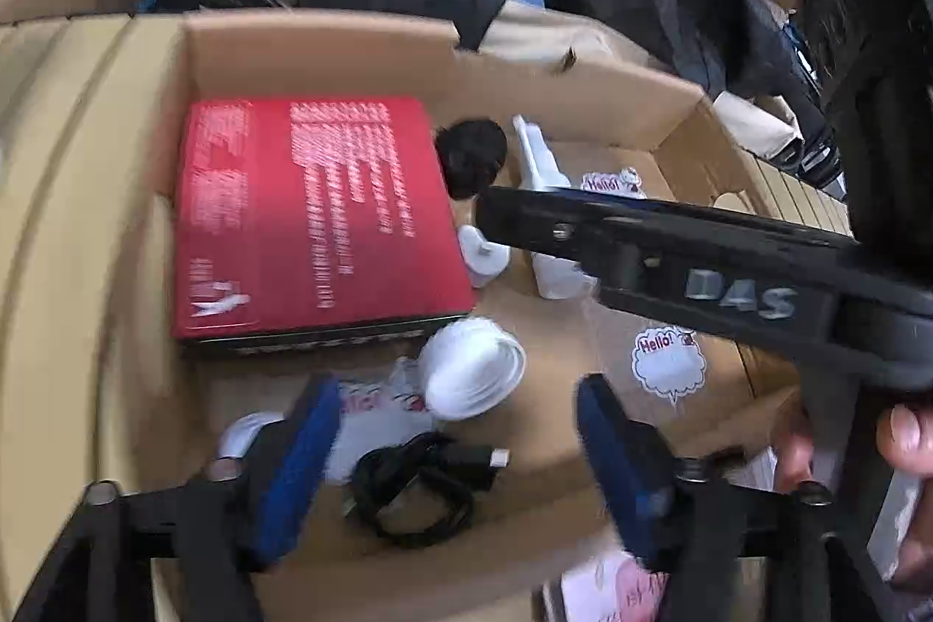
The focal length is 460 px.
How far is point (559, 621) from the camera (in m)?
0.140
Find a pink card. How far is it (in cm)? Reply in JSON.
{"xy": [615, 613], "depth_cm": 14.0}
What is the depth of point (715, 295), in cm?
7.4
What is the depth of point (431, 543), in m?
0.141
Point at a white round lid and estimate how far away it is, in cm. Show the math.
Pixel: (475, 367)
Opposite edges: (419, 387), (523, 347)
Apparent size = sqrt((523 - 419)**2 + (387 - 347)**2) = 111 px
True size ~ 4.1 cm
Distance = focal length * true size / apparent size = 460 * 4.1 / 111 = 17.0 cm
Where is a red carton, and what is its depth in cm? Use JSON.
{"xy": [313, 216], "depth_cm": 15.4}
